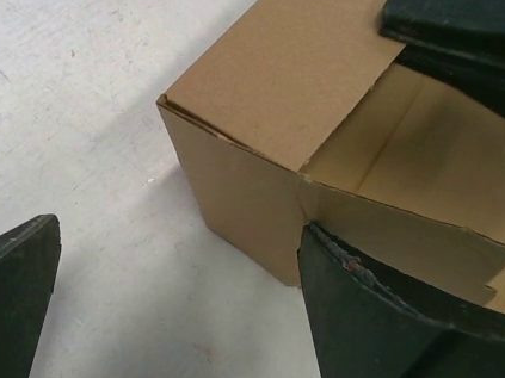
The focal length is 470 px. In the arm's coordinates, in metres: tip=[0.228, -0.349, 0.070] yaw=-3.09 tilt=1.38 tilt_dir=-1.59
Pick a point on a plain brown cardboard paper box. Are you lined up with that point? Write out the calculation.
Plain brown cardboard paper box: pixel (297, 125)
Spot straight below the gripper: (138, 277)
Offset right in the picture ≈ 0.023 m
Offset up in the picture ≈ 0.021 m
Picture right, in the arm's axes = (cos(yaw), sin(yaw)) = (cos(-3.09), sin(-3.09)) = (-0.999, -0.052)
Picture up, in the arm's axes = (-sin(yaw), cos(yaw)) = (0.052, -0.999)
Move = offset right × picture right + offset up × picture up = 0.023 × (-0.999, -0.052) + 0.021 × (0.052, -0.999) = (-0.022, -0.022) m
Target = tip + move = (0.228, -0.349) + (-0.022, -0.022) = (0.206, -0.371) m
Distance to move = √((-0.022)² + (-0.022)²) = 0.031 m
Lined up (within 0.02 m)? 0.031 ≥ 0.02, so no
